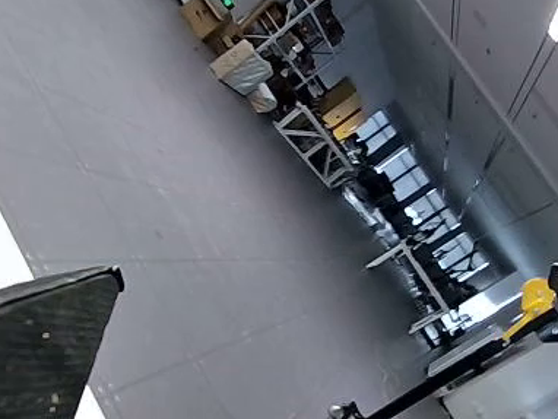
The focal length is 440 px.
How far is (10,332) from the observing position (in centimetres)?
6.8

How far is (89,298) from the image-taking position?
87 millimetres

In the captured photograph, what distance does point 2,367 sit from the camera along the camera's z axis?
0.216 ft

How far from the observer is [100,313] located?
0.296ft

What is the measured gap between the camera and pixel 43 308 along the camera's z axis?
0.244 ft

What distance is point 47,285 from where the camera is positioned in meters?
0.08

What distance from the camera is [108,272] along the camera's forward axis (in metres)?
0.09
